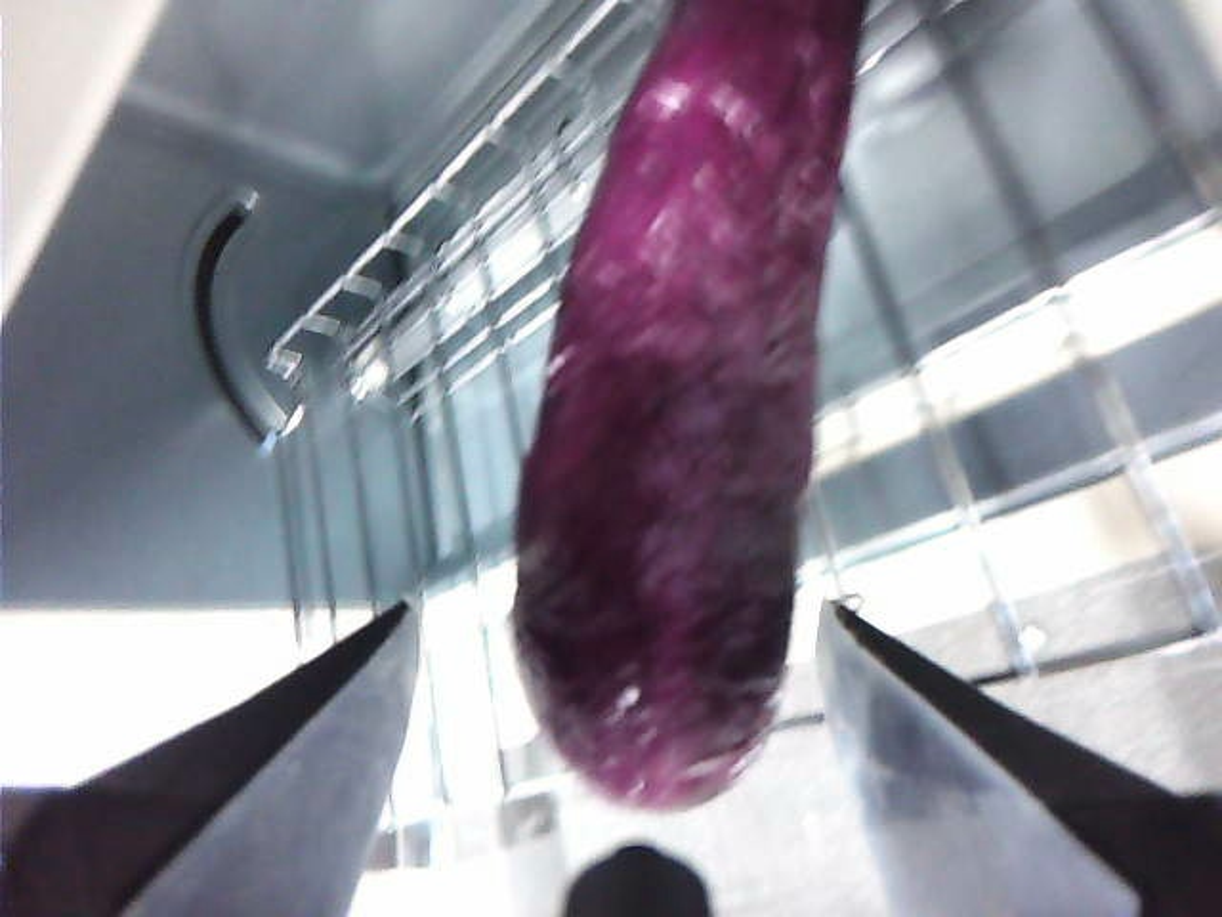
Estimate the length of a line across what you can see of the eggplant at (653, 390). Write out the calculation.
Physical size ≈ 3.8 cm
Edges: (547, 377), (814, 412)
Apparent size = √((814 - 547)² + (412 - 377)²) = 269 px
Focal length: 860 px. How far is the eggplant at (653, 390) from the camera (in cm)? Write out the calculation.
Distance from the camera = focal length · physical size / apparent size = 860 · 3.8 / 269 = 12.1 cm
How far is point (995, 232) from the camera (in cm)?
19.9
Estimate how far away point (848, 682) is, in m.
0.106
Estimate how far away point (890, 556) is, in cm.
21.2
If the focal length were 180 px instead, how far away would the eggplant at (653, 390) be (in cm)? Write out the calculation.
Distance from the camera = focal length · physical size / apparent size = 180 · 3.8 / 269 = 2.5 cm
